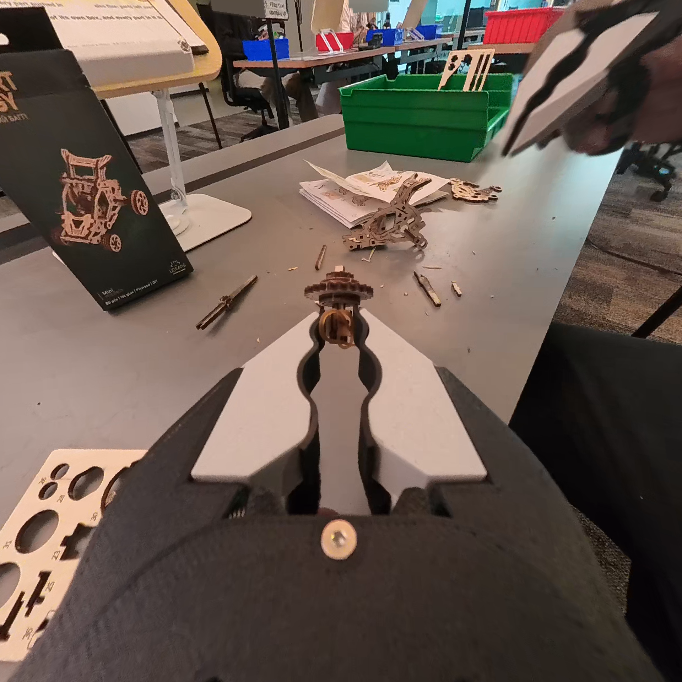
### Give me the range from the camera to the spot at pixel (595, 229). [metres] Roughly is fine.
roughly 1.68 m

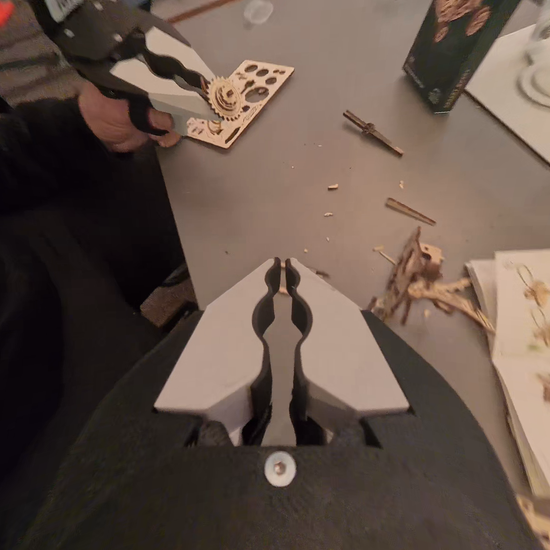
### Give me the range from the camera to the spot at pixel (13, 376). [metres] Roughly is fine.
roughly 0.23 m

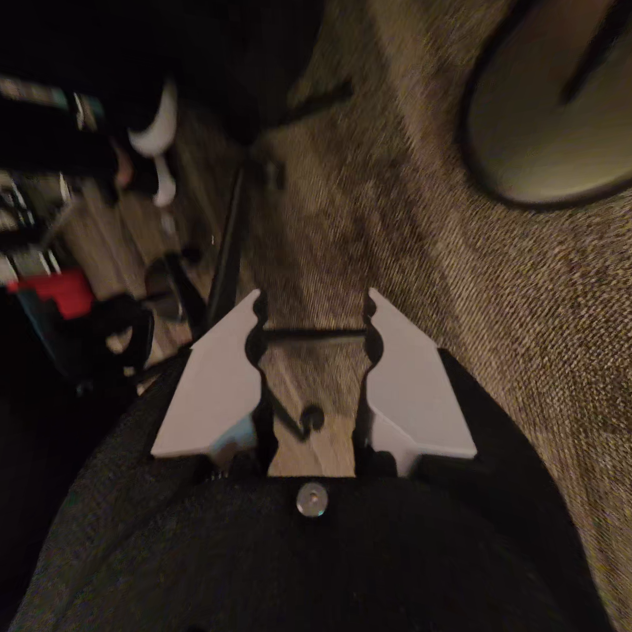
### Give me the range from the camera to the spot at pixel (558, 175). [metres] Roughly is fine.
roughly 0.34 m

